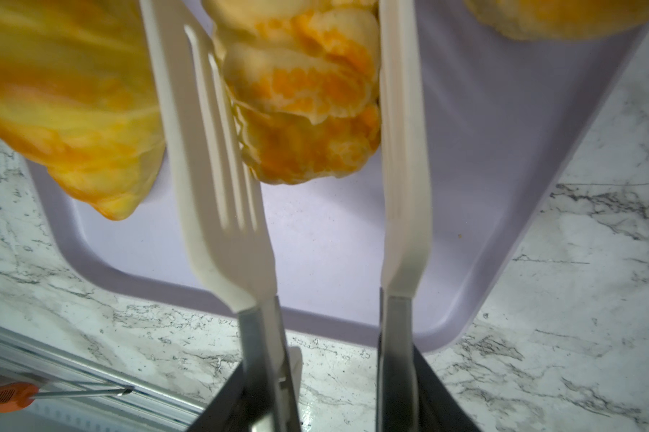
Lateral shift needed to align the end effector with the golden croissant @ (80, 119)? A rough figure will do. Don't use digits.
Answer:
Left nine centimetres.
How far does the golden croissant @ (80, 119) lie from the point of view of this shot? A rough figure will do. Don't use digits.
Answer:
Nine centimetres.
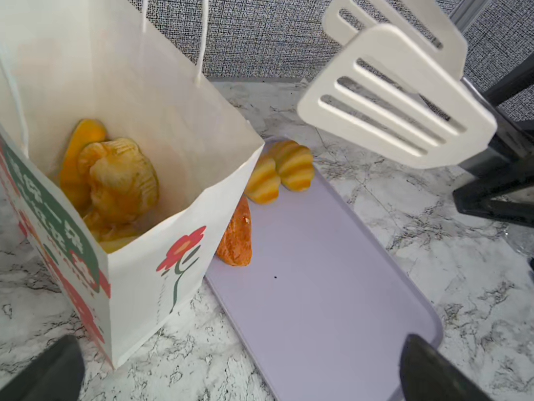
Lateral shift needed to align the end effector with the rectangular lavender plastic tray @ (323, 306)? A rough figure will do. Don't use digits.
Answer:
Right twelve centimetres.
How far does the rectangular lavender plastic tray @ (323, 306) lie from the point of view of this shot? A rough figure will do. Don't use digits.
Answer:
Forty-four centimetres.
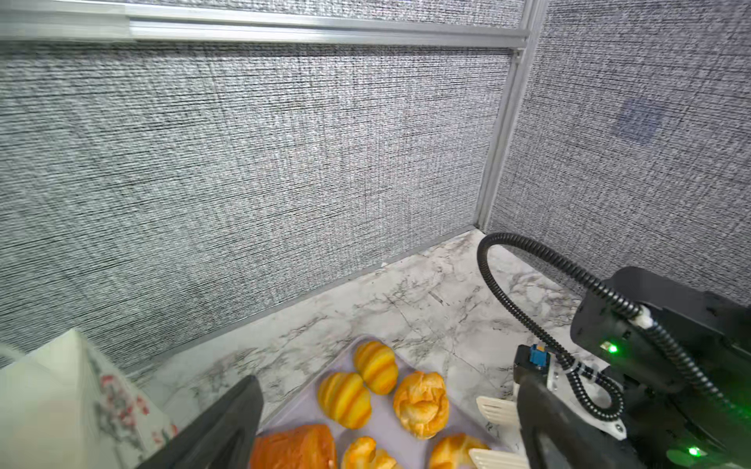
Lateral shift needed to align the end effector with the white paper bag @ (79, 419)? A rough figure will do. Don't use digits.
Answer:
Left twenty centimetres.
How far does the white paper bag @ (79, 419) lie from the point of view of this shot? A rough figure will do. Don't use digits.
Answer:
Seventeen centimetres.
